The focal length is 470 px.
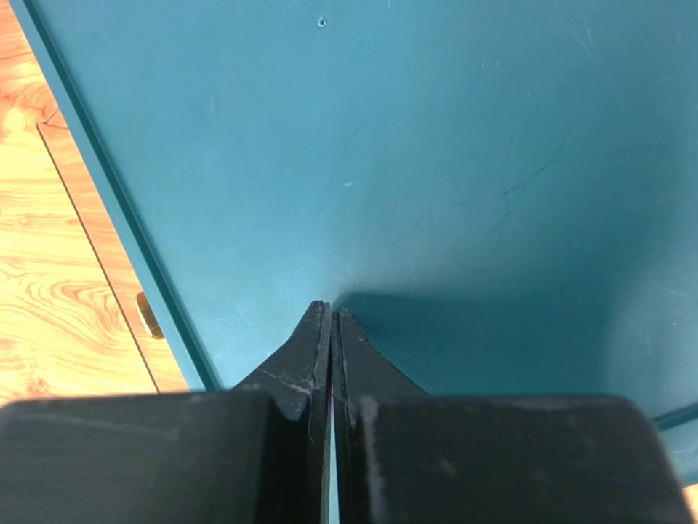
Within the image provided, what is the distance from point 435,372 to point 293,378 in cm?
6.5

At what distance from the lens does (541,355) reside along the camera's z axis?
127 mm

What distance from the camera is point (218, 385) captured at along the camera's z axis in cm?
17.3

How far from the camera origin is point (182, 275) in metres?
0.18

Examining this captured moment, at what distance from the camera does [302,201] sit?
0.15 meters

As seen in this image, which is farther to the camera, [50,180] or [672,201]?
[50,180]

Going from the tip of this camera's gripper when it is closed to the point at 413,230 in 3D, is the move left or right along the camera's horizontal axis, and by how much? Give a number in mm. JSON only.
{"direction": "right", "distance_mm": 22}

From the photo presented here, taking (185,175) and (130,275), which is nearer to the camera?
(185,175)

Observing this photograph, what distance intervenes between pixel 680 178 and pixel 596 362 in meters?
0.05

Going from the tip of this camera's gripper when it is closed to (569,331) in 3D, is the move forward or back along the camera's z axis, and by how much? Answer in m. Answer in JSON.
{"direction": "back", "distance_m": 0.026}

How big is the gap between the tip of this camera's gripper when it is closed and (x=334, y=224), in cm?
2.9

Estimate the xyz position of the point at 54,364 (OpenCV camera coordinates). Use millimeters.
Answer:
(-292, 101, 457)

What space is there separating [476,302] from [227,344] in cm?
9.0

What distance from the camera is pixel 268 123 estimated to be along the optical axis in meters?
0.16

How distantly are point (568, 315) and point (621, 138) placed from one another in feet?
0.15

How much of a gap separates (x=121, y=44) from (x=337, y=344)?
15.8 centimetres

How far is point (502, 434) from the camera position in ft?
0.11

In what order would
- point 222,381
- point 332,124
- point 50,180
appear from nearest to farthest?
point 332,124 < point 222,381 < point 50,180

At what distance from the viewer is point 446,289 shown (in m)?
0.14

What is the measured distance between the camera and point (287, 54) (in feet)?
0.51

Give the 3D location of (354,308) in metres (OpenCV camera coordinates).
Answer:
(0.002, 0.015, 0.149)

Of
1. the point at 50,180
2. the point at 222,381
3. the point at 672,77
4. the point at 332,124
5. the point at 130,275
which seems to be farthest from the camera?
the point at 50,180

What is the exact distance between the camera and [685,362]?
0.11m

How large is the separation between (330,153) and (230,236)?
0.05 metres

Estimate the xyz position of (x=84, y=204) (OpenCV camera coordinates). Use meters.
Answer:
(-0.245, -0.054, 0.429)

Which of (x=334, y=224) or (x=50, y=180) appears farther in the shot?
(x=50, y=180)

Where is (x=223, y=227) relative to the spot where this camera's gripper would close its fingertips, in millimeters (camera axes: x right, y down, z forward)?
(-43, -29, 19)
